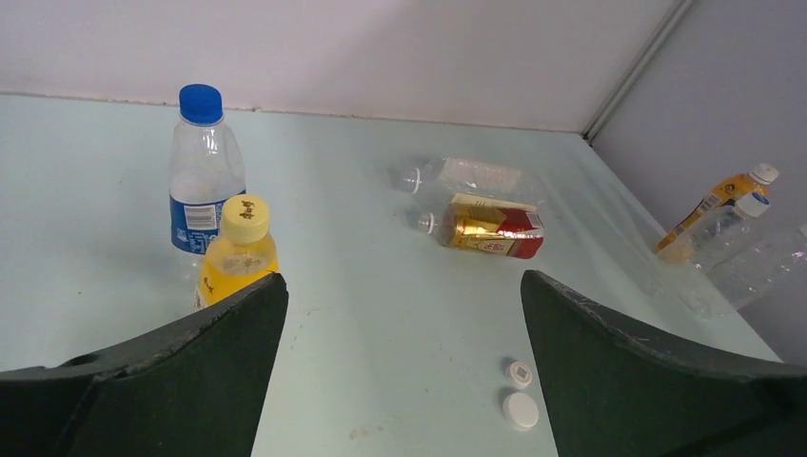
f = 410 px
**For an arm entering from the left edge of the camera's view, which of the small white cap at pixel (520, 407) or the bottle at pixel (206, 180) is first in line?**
the bottle

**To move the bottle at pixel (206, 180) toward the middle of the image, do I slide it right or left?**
right

